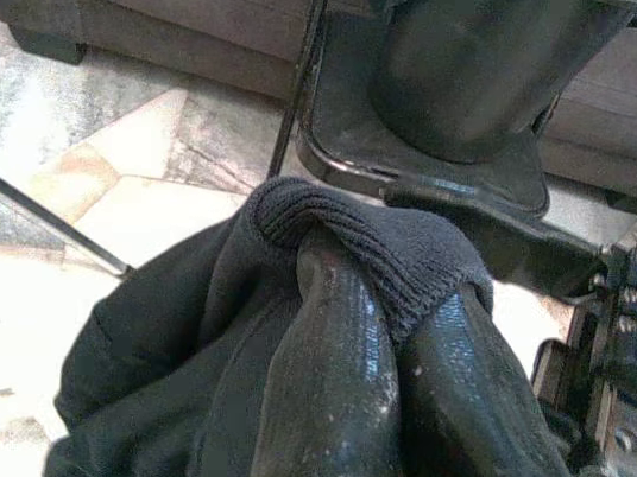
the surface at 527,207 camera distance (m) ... 0.662
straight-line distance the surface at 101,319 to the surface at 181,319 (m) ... 0.035
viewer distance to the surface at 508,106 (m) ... 0.572
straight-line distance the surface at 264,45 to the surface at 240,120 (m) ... 0.216
